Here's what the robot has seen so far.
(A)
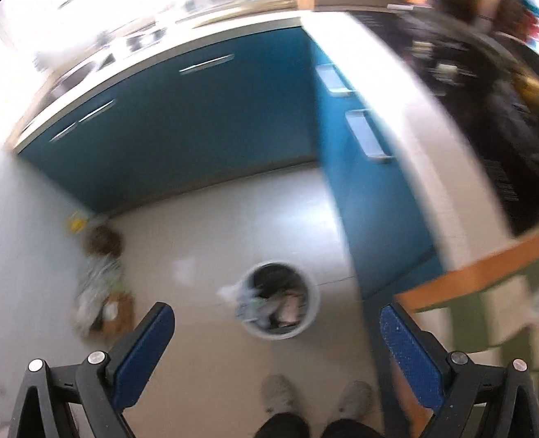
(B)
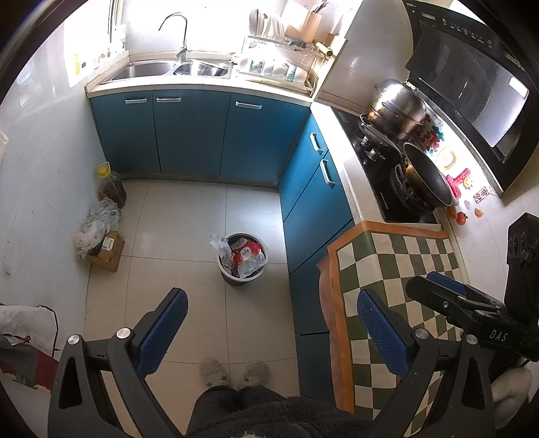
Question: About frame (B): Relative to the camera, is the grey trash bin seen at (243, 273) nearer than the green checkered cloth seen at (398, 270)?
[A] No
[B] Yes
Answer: A

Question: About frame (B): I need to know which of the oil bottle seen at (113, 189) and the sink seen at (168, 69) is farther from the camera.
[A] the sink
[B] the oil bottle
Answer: B

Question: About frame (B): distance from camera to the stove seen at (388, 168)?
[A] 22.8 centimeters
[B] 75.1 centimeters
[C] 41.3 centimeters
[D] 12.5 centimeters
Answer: B

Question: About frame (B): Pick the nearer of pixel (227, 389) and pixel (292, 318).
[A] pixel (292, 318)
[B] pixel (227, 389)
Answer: B

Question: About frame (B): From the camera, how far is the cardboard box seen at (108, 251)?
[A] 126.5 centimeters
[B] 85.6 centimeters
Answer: B

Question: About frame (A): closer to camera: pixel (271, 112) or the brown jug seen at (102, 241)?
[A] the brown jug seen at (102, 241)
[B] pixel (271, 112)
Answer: B

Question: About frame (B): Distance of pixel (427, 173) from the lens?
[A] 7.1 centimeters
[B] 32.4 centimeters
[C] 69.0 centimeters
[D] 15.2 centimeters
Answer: C

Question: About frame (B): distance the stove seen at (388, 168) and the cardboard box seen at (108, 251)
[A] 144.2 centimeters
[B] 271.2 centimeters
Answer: A

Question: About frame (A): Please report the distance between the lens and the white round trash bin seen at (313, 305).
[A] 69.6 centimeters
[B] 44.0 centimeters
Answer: A

